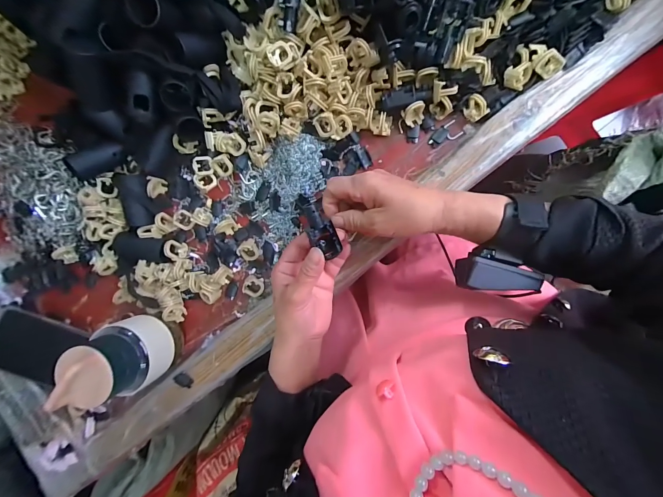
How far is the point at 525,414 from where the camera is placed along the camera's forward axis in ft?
0.504

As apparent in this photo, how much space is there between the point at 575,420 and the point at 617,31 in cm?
36.7

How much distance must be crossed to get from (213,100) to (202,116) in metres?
0.022

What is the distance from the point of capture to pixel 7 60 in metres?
0.373

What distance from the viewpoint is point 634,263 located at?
22.3 cm

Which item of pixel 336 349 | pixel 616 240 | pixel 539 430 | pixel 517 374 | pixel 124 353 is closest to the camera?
pixel 539 430

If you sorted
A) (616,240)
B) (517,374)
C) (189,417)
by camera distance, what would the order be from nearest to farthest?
(517,374)
(616,240)
(189,417)

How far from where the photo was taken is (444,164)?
1.078 feet

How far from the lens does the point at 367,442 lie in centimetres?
19.3

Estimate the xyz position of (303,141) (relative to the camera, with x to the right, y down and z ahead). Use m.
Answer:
(-0.032, -0.121, 0.337)

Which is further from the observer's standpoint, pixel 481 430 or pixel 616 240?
pixel 616 240

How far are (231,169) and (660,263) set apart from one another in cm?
39.7

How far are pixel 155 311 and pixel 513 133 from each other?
460 millimetres

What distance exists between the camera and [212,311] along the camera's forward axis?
38.3cm

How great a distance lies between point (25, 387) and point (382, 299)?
1.566 feet

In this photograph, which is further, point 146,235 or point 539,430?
point 146,235

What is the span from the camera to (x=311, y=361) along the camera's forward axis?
310 mm

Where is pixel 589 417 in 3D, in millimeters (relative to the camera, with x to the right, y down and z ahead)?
(127, 83, 150)

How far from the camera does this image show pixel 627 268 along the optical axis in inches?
8.87

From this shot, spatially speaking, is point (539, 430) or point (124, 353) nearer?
point (539, 430)

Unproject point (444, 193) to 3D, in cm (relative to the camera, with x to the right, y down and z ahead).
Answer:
(9.5, -4.7, 25.3)

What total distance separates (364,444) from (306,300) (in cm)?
12.5

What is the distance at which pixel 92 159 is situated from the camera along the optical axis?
0.343 meters
